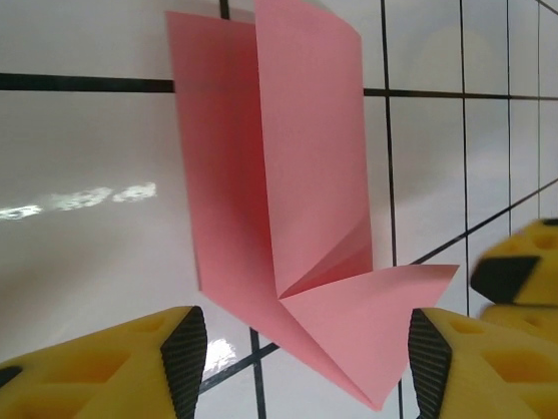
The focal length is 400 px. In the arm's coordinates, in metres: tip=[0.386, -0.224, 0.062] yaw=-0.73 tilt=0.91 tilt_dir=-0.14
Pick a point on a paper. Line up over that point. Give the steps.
Paper: pixel (285, 189)
Where the gripper would land: (190, 285)
Error right in the picture: about 0.038 m
Error up in the picture: about 0.030 m
Picture right, in the arm's axes = (cos(yaw), sin(yaw)) = (cos(-0.73), sin(-0.73)) = (0.745, -0.667)
Picture up, in the arm's axes = (-sin(yaw), cos(yaw)) = (0.667, 0.745)
Move = error right * picture right + error up * picture up = 0.038 * (0.745, -0.667) + 0.030 * (0.667, 0.745) = (0.048, -0.003) m
New position = tip + move = (0.386, -0.224) + (0.048, -0.003) = (0.434, -0.227) m
Distance to move = sqrt(0.048^2 + (-0.003)^2) = 0.048 m
Lined up to begin with (within 0.02 m)? 0.048 >= 0.02, so no
